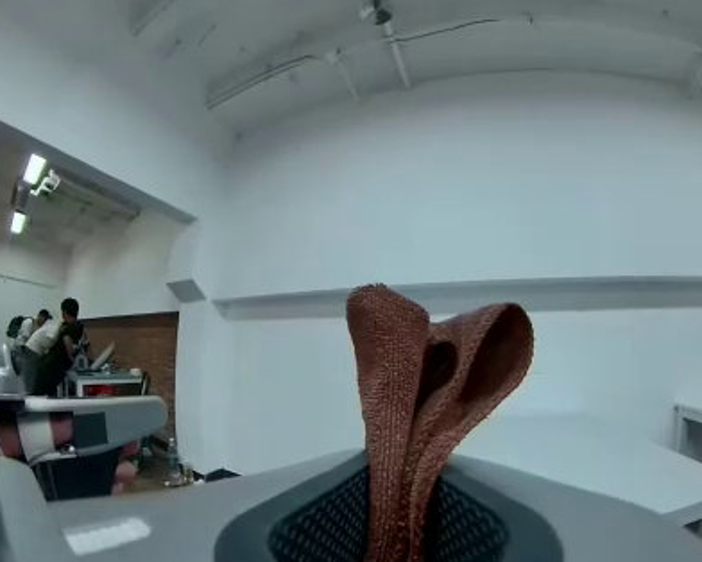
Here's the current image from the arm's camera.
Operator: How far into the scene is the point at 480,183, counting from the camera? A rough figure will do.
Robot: Roughly 1.4 metres.
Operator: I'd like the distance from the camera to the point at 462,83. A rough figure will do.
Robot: Roughly 1.7 metres.
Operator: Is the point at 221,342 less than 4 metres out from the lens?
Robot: Yep.
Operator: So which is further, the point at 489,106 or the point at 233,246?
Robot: The point at 233,246.
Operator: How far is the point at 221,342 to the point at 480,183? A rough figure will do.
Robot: Roughly 2.1 metres.
